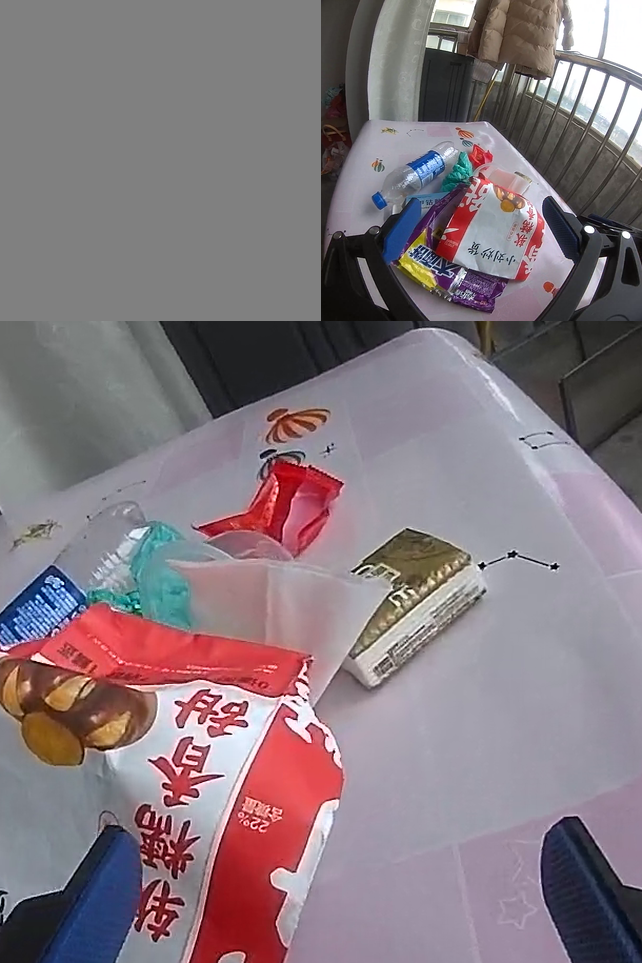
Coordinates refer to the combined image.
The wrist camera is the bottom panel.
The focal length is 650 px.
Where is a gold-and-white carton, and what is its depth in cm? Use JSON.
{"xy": [417, 602], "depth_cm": 28.1}
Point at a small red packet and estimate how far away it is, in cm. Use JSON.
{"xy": [285, 508], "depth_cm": 39.4}
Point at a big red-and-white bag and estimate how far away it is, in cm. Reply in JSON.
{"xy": [153, 808], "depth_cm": 19.6}
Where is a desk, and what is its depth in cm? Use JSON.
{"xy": [638, 649], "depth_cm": 24.7}
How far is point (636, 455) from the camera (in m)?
1.097
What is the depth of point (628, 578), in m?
0.274
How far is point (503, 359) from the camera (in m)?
1.168
